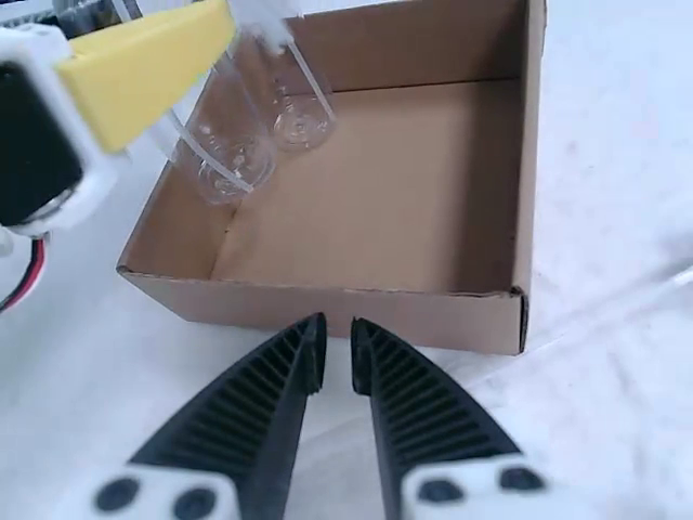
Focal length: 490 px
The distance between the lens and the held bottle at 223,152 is 27.7 cm.
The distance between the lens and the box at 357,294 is 17.8 cm.
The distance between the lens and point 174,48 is 14.7 cm.
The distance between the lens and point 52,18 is 16.5 cm.
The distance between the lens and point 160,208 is 23.8 cm.
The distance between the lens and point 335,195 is 28.8 cm.
